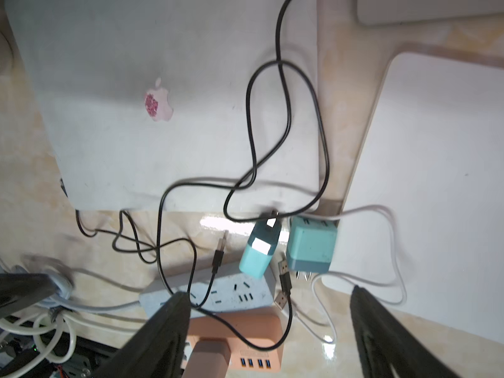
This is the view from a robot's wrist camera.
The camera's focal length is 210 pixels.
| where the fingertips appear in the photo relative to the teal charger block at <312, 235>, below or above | below |
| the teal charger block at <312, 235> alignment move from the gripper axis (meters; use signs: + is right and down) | (0.04, 0.04) |
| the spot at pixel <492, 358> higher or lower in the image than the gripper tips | lower |
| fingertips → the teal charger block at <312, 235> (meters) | 0.11 |
